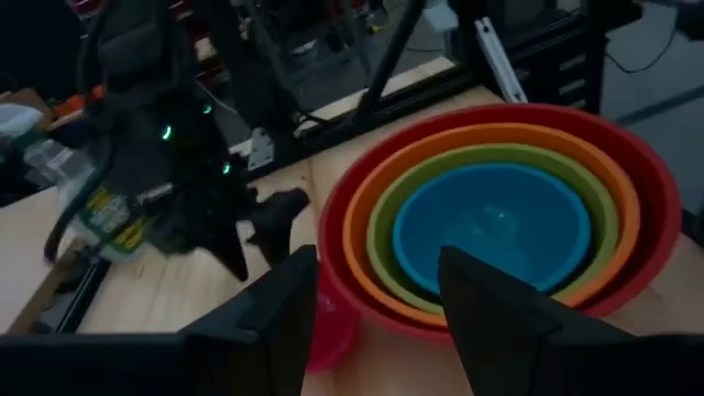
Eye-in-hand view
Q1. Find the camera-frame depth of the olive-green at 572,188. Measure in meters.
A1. ~0.293 m

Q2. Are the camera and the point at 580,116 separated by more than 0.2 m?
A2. yes

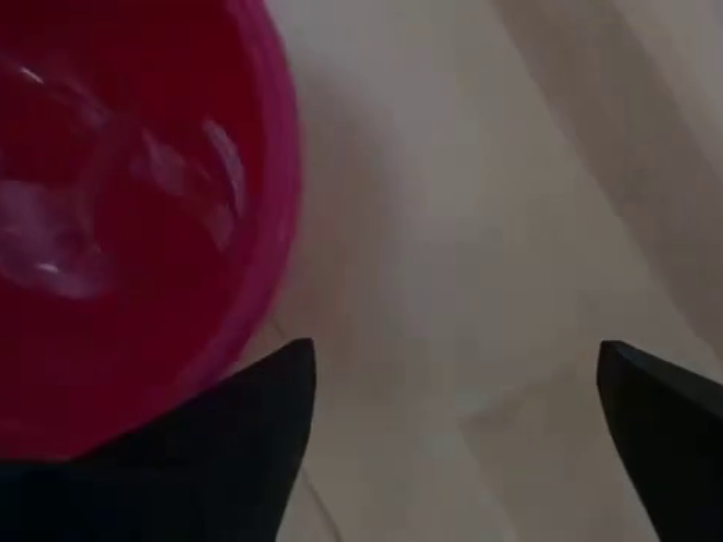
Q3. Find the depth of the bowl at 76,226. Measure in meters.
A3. ~0.140 m

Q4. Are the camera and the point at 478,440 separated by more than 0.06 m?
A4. yes

